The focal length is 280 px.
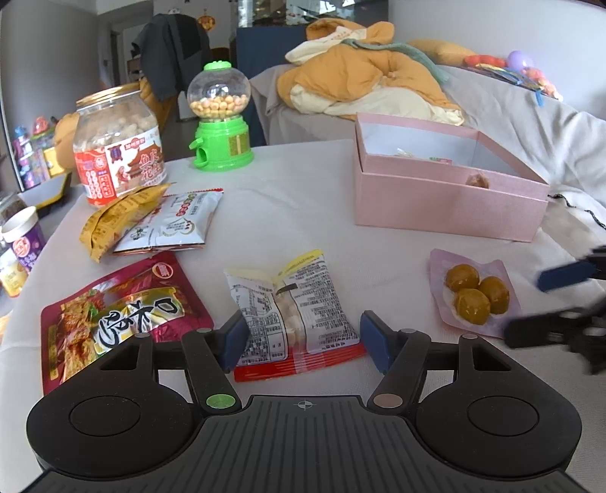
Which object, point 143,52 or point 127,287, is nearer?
point 127,287

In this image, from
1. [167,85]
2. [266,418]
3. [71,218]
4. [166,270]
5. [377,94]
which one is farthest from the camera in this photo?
[167,85]

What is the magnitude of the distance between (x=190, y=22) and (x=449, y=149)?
1.42 m

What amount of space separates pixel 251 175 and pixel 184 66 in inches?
46.56

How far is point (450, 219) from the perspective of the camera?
9.09 inches

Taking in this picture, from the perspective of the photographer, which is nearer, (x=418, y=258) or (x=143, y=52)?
(x=418, y=258)

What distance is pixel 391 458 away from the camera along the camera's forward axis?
4.3 cm

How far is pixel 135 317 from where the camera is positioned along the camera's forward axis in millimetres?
143

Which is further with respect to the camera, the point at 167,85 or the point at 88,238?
the point at 167,85

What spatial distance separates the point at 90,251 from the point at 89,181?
121 mm

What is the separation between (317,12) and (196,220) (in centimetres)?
185.3

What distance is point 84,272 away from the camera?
193 millimetres

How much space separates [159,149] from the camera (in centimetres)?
30.7

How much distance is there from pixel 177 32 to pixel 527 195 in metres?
1.47

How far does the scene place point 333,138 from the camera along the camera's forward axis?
82.2 cm

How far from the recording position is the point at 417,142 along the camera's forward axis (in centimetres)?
36.7

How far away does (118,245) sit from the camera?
0.20 meters

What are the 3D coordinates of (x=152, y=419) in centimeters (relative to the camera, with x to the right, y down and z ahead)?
(-3.5, 3.9, 5.0)

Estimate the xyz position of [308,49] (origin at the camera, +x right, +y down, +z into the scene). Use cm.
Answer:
(1.9, -91.4, 105.0)

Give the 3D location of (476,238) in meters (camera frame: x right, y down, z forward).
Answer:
(0.165, -0.013, 0.236)

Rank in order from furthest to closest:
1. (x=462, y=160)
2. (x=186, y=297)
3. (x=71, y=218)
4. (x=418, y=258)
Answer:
(x=462, y=160) > (x=71, y=218) > (x=418, y=258) > (x=186, y=297)

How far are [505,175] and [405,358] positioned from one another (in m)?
0.21

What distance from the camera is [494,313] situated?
0.535 ft
